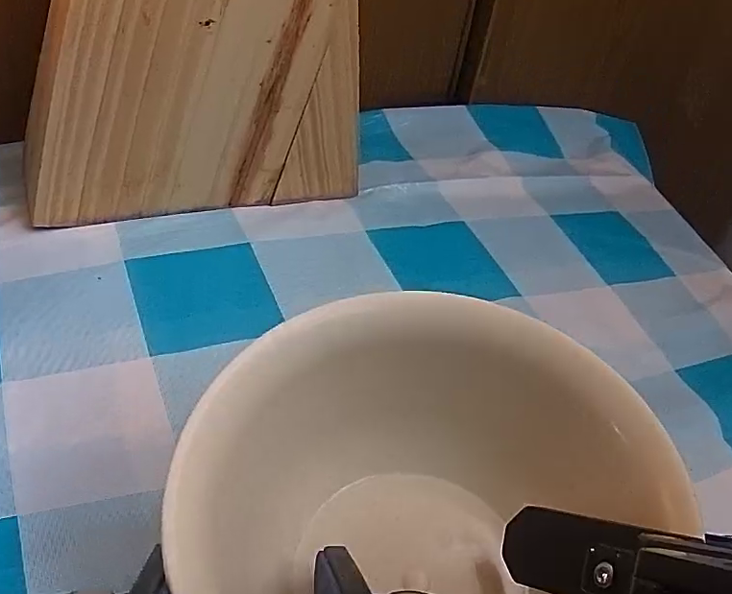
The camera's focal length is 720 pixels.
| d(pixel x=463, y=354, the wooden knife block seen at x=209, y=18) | 18 cm |
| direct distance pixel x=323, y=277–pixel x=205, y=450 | 18 cm |
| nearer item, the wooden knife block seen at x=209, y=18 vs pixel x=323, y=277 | the wooden knife block seen at x=209, y=18 |
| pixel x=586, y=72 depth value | 47 cm |
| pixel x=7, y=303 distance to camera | 26 cm |
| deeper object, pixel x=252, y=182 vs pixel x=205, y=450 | pixel x=252, y=182 |
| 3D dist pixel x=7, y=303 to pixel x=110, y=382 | 6 cm |
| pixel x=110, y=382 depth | 25 cm |
